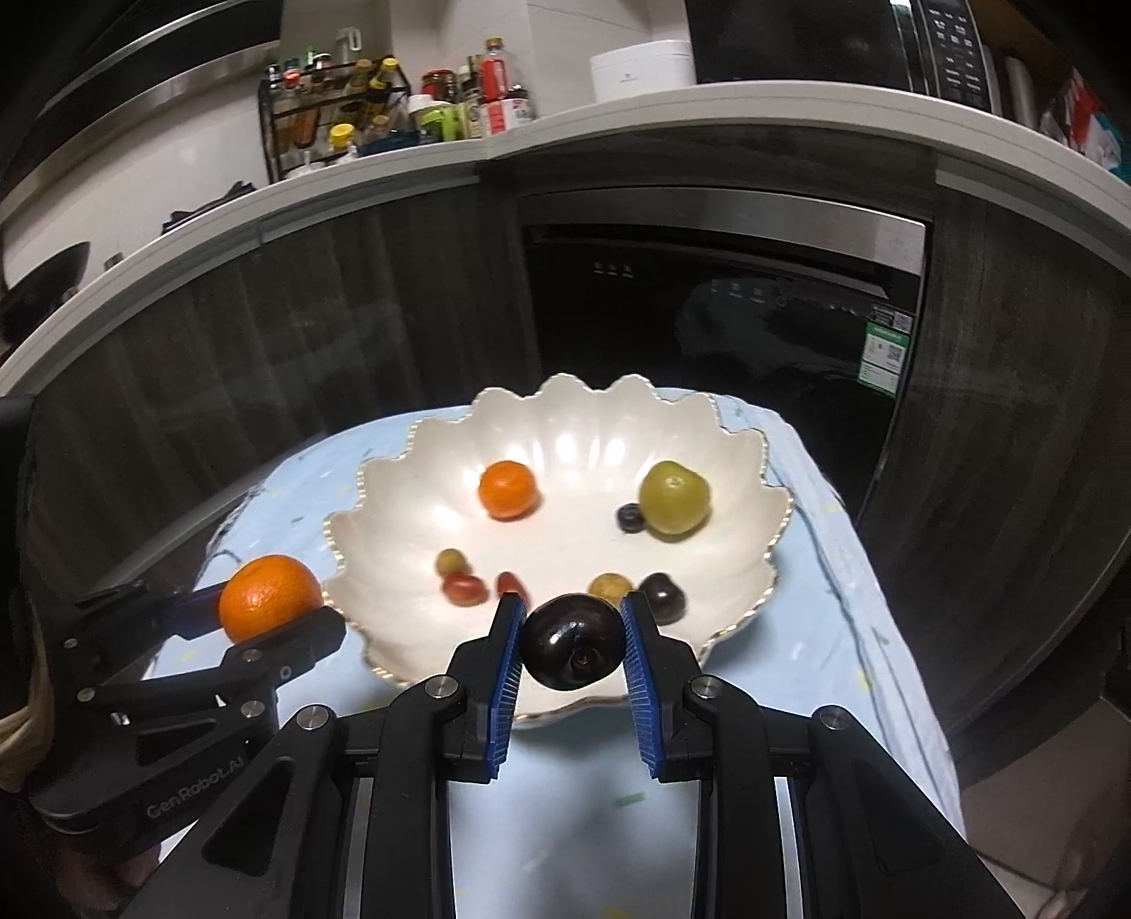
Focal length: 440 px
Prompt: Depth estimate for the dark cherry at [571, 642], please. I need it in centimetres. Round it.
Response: 10 centimetres

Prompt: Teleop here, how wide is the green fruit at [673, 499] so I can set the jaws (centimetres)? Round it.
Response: 5 centimetres

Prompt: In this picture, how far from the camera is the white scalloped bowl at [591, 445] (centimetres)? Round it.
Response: 36 centimetres

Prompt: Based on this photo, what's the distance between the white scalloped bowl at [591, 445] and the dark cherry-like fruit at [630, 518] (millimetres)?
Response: 86 millimetres

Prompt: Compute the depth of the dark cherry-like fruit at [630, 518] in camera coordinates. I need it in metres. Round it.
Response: 0.29 metres

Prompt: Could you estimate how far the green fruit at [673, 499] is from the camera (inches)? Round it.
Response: 11 inches

